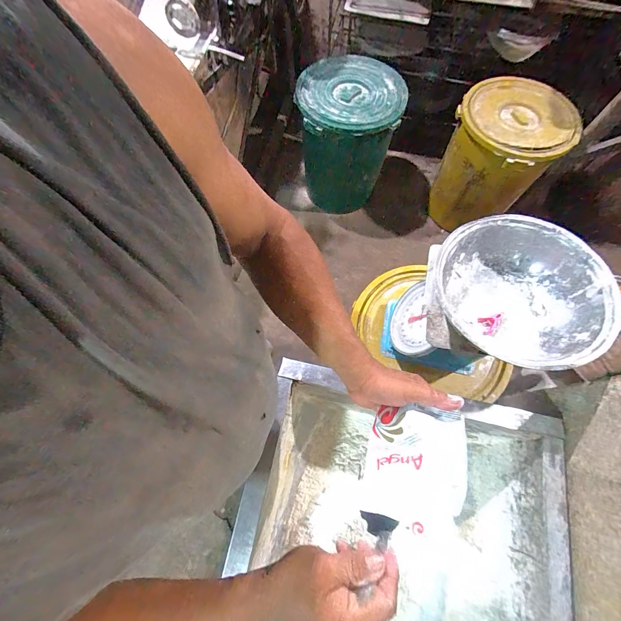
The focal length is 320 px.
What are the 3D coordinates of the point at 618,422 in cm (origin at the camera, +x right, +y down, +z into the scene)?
(47.7, 17.3, 48.9)

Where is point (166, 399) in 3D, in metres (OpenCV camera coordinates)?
(-0.101, 0.062, 0.220)

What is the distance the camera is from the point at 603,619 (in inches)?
17.78

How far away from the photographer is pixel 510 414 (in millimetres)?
583

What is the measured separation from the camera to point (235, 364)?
30.0cm

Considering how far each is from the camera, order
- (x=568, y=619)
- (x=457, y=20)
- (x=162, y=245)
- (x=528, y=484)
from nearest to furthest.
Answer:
1. (x=162, y=245)
2. (x=568, y=619)
3. (x=528, y=484)
4. (x=457, y=20)

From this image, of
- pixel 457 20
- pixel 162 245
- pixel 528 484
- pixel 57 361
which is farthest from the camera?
pixel 457 20

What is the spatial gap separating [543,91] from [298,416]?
159.3 cm

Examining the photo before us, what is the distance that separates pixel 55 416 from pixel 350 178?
1.686m

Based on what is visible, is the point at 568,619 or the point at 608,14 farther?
the point at 608,14

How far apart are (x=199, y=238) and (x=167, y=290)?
0.149 ft

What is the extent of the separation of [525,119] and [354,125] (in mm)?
702

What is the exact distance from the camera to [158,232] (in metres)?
0.192

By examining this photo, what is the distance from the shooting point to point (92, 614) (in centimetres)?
28.0

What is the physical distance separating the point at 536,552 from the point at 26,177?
789 millimetres

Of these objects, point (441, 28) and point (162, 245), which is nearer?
point (162, 245)

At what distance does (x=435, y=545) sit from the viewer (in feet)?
2.399

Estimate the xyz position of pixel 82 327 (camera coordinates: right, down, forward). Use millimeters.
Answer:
(-117, 9, 162)

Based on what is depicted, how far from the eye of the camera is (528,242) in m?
0.642

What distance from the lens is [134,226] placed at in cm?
18.0

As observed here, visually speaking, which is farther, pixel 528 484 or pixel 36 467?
pixel 528 484

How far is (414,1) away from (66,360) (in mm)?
1690

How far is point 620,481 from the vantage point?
1.540 ft
